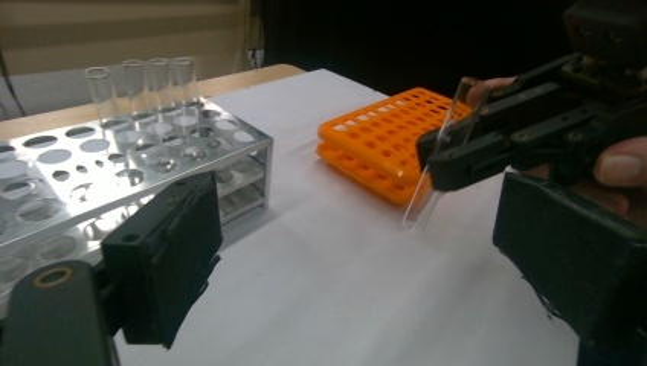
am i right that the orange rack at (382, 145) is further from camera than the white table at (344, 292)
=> yes
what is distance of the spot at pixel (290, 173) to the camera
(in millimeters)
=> I'd say 366 mm.
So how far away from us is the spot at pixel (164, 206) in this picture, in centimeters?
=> Its depth is about 7.2 cm.
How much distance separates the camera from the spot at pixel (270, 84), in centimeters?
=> Estimated at 56.1 cm.
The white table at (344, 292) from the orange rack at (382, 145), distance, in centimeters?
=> Roughly 16.0 cm.
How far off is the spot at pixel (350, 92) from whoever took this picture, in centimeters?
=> About 58.7 cm.
